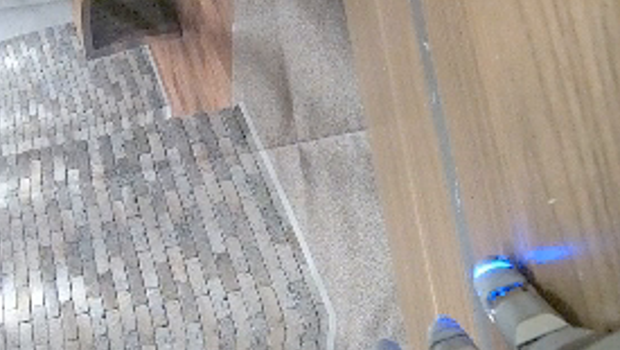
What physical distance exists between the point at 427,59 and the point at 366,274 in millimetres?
306

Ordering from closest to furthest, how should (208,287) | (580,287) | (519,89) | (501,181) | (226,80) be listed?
1. (580,287)
2. (519,89)
3. (501,181)
4. (208,287)
5. (226,80)

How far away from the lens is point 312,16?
61.2cm

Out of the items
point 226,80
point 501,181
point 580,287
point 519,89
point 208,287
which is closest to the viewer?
point 580,287

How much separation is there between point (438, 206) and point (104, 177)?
439 millimetres

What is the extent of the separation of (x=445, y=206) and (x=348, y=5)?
1.078ft

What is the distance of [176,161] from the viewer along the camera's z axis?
1.922 ft

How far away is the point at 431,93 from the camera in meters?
0.271

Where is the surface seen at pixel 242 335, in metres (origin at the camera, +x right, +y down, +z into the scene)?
(-0.077, 0.167, 0.541)

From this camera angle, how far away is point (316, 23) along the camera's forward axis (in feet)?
1.998

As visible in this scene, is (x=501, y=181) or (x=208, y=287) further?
(x=208, y=287)

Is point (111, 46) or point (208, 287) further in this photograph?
point (111, 46)

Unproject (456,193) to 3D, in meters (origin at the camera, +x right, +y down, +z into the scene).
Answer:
(0.069, 0.010, 0.252)

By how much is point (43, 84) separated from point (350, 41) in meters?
0.376

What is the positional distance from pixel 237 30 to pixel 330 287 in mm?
296

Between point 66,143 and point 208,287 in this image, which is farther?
point 66,143

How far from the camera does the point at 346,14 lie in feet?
1.982

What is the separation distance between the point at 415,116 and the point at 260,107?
0.303 m

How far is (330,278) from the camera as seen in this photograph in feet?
1.788

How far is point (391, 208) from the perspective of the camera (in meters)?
0.466

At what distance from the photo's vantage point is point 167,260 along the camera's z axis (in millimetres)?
565

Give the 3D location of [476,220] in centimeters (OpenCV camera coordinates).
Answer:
(7.1, 1.9, 22.4)

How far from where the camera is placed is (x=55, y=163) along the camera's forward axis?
599mm
